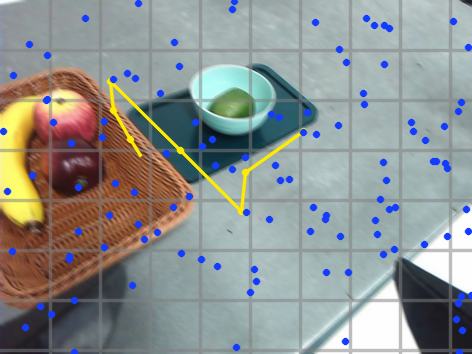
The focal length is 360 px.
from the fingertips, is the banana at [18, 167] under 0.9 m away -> yes
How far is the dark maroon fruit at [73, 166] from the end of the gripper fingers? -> about 0.349 m
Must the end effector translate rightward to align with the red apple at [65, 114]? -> no
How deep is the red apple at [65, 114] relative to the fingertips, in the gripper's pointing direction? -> about 0.321 m
